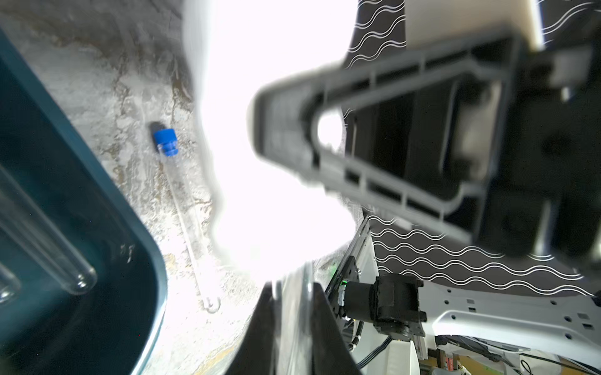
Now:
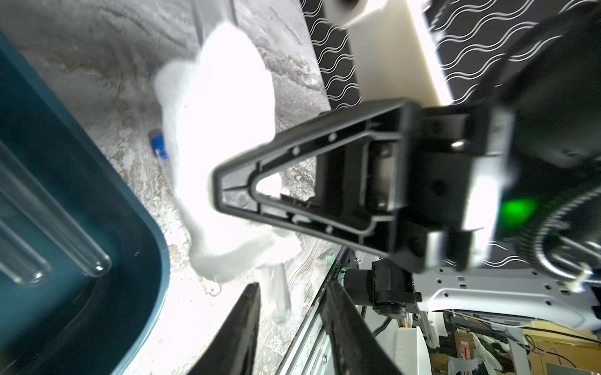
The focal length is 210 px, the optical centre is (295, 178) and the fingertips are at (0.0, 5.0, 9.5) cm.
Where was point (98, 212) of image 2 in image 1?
[83, 219]
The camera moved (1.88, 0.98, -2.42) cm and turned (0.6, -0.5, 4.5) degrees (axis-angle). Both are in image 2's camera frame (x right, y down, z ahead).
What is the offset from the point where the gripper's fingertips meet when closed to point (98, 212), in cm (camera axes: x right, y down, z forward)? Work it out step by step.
Match in image 1: (83, 219)
Lens distortion: small
Corrected for the turn = (83, 219) rotated by (-0.6, 0.5, -4.5) degrees = (90, 237)
Parallax in y = 237 − 212 = 25 px
Pixels from centre = 237 − 178 = 59 px
Depth = (focal length × move down − pixels from centre × move ahead) ÷ parallax = (210 × 0.98 − 59 × (-2.42)) ÷ 25 = (205.8 − (-142.78)) ÷ 25 = 348.58 ÷ 25 = 13.9 cm
Right of the camera = (x − centre x) × depth ÷ focal length = (98 − 295) × 13.9 ÷ 210 = -13.0 cm
Down from the camera = (y − centre y) × depth ÷ focal length = (212 − 178) × 13.9 ÷ 210 = 2.3 cm
From the fingertips = (right, down, depth) − fingertips = (-13.0, 2.3, 13.9) − (0.0, 5.0, 9.5) = (-13.0, -2.7, 4.4) cm
Is that point where the fingertips would close? no
